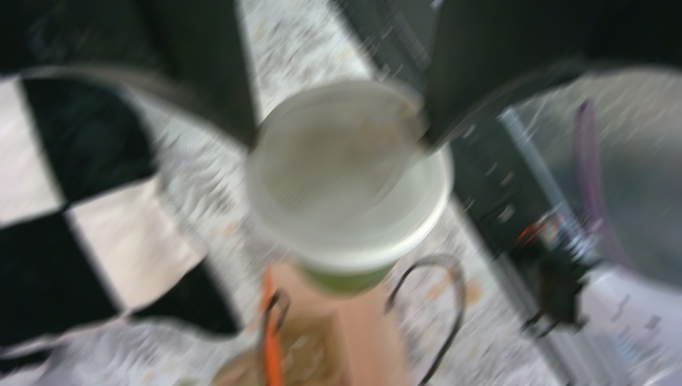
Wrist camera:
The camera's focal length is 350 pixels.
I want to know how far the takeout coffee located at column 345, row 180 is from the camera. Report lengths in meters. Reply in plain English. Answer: 0.135 m, roughly.
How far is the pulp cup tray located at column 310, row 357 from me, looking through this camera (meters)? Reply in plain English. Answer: That's 0.518 m.
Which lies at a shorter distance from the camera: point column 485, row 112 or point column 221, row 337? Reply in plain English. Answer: Point column 485, row 112, it seems.
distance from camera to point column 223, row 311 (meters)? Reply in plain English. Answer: That's 0.545 m.
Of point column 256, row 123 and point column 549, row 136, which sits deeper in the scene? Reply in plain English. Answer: That's point column 549, row 136.
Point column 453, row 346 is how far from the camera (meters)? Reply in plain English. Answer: Looks like 0.574 m.
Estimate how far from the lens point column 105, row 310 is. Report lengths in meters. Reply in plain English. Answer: 0.418 m.
